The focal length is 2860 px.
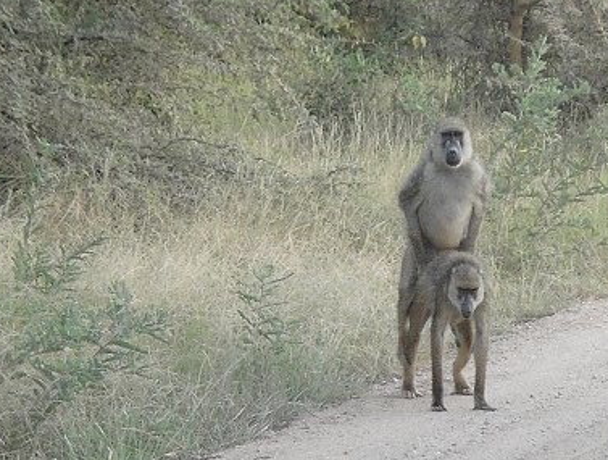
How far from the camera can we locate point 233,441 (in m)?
12.1

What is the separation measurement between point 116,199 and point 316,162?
3140 millimetres

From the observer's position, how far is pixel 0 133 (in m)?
16.8

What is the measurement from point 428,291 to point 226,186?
5.22m

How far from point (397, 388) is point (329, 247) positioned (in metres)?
3.38

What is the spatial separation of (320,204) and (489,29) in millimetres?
9238

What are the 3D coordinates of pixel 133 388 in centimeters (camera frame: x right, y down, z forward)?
(-73, 68, 1231)

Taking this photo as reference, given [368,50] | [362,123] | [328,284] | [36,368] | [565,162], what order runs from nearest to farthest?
[36,368] → [328,284] → [565,162] → [362,123] → [368,50]

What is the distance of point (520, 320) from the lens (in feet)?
51.2

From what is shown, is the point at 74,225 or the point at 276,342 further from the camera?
the point at 74,225

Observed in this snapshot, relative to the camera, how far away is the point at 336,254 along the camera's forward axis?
54.5 feet

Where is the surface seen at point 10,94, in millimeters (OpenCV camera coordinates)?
(-1726, -797, 16823)

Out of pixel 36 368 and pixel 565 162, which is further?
pixel 565 162

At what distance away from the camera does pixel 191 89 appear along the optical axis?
19.6 meters

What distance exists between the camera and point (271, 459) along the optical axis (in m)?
11.5

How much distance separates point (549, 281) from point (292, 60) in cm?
570

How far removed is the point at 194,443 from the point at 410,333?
164cm

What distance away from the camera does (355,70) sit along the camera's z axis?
25.4 meters

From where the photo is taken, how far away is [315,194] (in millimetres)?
17983

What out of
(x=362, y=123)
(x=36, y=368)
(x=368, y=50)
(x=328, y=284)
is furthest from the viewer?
(x=368, y=50)

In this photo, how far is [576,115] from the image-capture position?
969 inches

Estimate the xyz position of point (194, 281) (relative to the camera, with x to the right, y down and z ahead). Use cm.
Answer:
(-56, 26, 1468)
